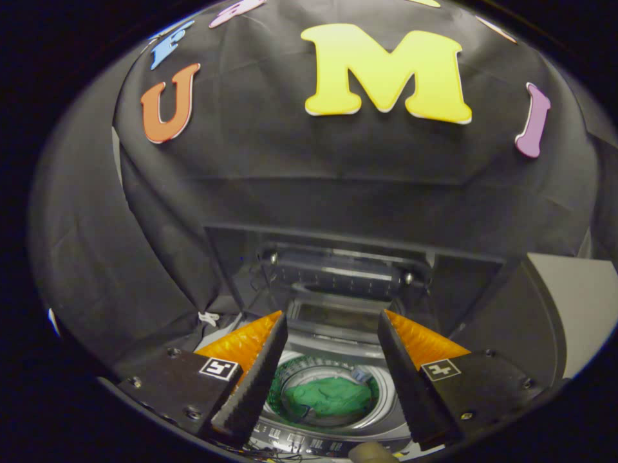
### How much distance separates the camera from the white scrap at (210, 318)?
96.4 cm.

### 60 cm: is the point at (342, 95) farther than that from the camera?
No.

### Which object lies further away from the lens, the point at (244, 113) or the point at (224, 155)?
The point at (224, 155).

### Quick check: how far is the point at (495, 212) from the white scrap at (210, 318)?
137.3 cm.

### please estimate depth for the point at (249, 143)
45.5 cm.

